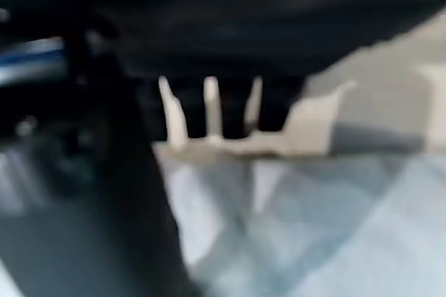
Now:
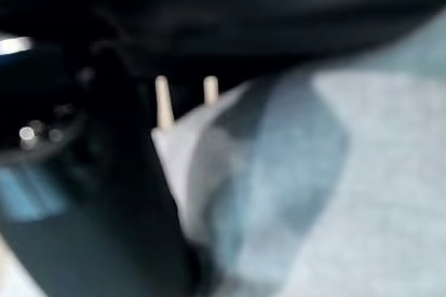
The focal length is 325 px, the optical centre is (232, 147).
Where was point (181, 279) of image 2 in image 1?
on the gripper
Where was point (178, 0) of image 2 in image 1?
on the gripper
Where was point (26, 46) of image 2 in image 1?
moved
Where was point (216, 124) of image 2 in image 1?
moved
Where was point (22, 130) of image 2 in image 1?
moved
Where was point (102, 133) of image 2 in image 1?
on the gripper
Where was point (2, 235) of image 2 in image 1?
on the gripper
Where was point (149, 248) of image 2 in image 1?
on the gripper
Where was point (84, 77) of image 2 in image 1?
on the gripper
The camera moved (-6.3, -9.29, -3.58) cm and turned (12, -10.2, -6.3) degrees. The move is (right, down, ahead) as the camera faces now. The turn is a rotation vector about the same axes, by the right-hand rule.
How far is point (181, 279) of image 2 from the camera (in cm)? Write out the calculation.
Match in image 1: it moves with the camera, so can't triangulate
Depth by eye ≈ 8.3 cm
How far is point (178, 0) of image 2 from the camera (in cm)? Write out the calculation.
Match in image 1: it moves with the camera, so can't triangulate
Depth by eye ≈ 5.5 cm
